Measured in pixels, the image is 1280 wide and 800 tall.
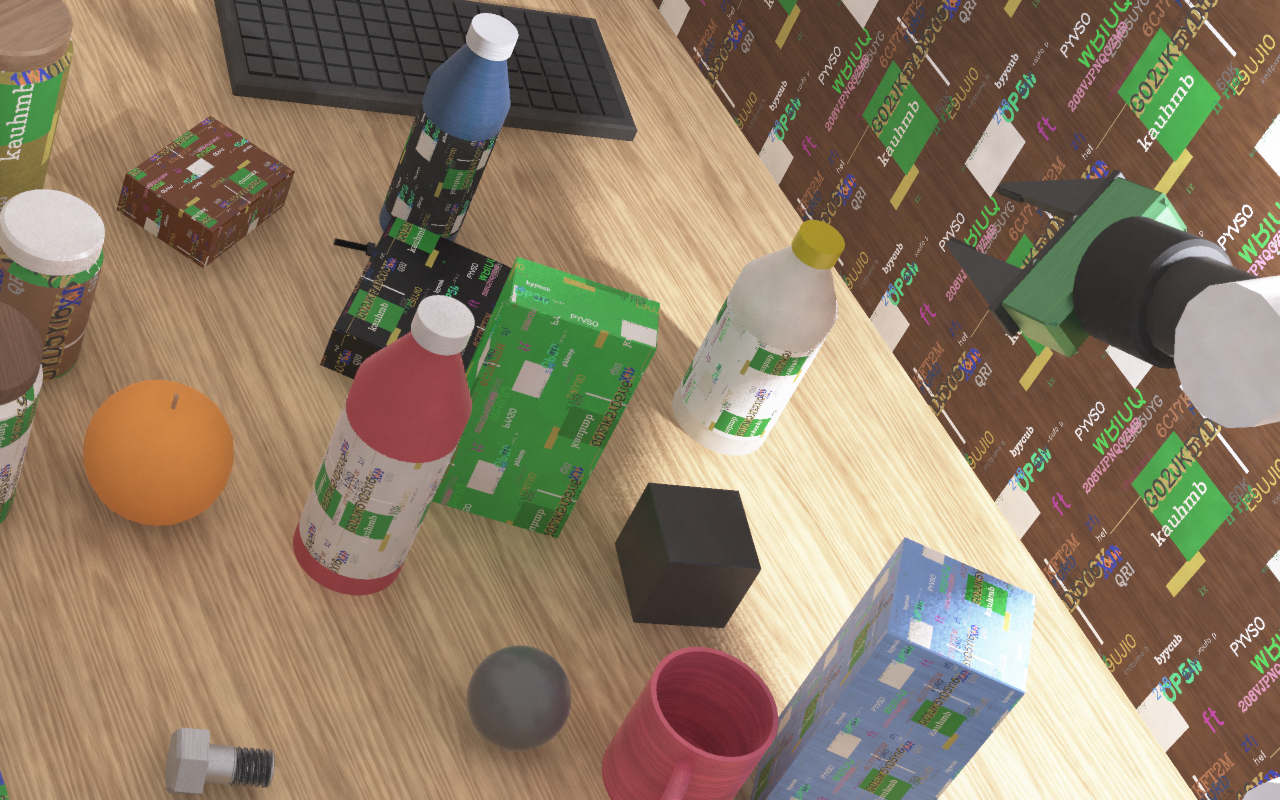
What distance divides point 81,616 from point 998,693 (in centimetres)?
47.6

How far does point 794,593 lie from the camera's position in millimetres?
1299

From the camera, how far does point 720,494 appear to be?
124.7cm

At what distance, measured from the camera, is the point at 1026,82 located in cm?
135.8

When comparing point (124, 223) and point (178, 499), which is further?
point (124, 223)

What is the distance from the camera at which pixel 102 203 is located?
1.313m

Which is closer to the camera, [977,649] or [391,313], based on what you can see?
[977,649]

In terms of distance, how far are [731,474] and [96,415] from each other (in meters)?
0.419

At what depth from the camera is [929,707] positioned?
3.486 ft

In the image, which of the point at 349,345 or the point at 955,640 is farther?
the point at 349,345

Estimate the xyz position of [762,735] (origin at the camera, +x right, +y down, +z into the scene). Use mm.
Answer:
(66, 181, 1128)

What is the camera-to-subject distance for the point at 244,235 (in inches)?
52.61

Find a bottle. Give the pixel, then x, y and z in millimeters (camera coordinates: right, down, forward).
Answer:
(454, 131), at (-116, -169, 1316)

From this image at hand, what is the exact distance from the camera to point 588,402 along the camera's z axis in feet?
3.864

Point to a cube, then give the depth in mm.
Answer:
(687, 556), 1203 mm

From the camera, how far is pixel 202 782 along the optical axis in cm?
103.3

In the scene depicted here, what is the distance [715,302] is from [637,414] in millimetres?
143

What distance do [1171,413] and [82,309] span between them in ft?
2.132

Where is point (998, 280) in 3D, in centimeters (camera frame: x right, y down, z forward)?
(20.3, -6.8, 119.0)
